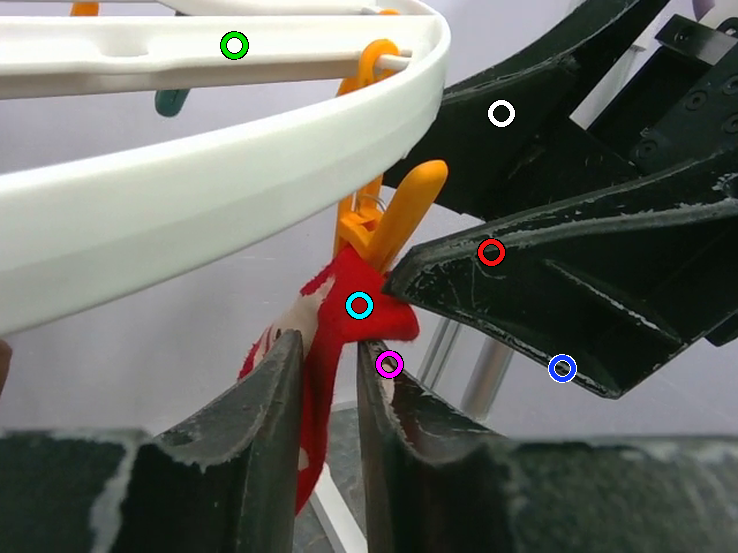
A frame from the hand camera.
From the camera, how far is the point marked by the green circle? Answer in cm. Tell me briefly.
Estimated at 12.1 cm.

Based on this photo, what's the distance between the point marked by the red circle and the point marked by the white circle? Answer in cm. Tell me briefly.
Around 7.5 cm, point to point.

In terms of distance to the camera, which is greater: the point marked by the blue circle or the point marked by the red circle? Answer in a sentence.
The farther one is the point marked by the blue circle.

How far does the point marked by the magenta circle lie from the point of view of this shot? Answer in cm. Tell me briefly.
Maybe 11.2 cm.

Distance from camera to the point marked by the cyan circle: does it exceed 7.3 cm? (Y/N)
Y

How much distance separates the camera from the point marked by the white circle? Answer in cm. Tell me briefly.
Close to 17.1 cm.

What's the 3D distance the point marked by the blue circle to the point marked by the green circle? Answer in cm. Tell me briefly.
Approximately 12.1 cm.

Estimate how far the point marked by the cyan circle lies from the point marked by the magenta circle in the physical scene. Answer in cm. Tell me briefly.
Roughly 2.6 cm in a straight line.

